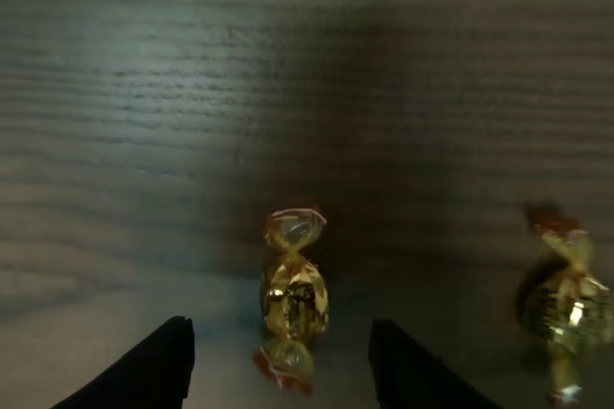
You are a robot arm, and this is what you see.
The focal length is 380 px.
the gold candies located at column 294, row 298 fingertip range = 1 cm
